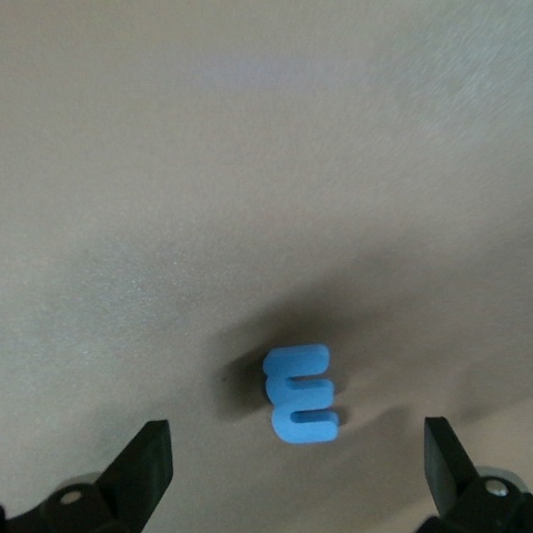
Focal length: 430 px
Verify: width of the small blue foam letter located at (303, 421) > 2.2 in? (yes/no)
no
